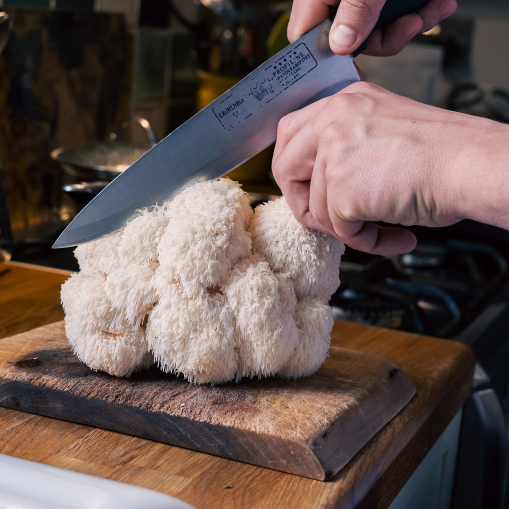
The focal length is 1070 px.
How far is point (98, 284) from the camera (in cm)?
62.6
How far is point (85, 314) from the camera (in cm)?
61.6
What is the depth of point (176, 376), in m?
0.636
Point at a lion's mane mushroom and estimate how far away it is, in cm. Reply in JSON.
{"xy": [206, 291], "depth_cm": 61.3}
